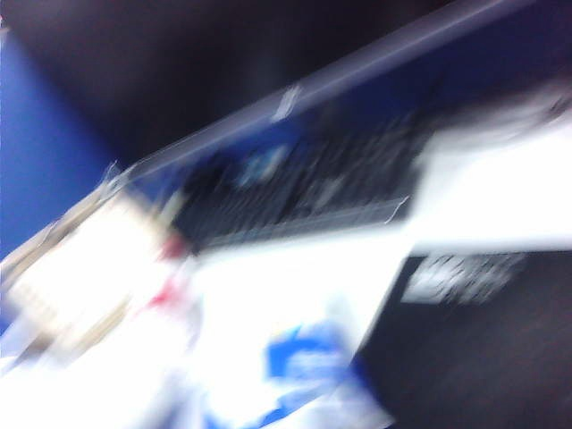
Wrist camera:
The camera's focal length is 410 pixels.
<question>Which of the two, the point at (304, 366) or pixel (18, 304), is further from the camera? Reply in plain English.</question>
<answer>Of the point at (304, 366) and pixel (18, 304), the more remote from the camera is pixel (18, 304).</answer>
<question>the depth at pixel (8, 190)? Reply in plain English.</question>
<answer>Seen from the camera, pixel (8, 190) lies at a depth of 71.5 centimetres.</answer>
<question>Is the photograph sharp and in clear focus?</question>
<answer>No, the photograph is heavily blurred.</answer>
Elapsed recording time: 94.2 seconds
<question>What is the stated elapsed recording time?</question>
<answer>The stated elapsed recording time is 94.2 seconds.</answer>
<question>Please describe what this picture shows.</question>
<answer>The picture is a heavily blurred, tilted view of a bright white surface with a dark, ridged object, a blue and white item, a tan-edged pale object and dark areas around them.</answer>
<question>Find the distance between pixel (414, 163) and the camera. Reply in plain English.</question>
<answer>The distance between the lens and pixel (414, 163) is 44.1 centimetres.</answer>
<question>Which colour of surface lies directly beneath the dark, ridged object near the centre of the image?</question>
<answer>A white surface</answer>
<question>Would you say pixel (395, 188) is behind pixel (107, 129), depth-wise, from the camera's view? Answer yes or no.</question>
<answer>no</answer>
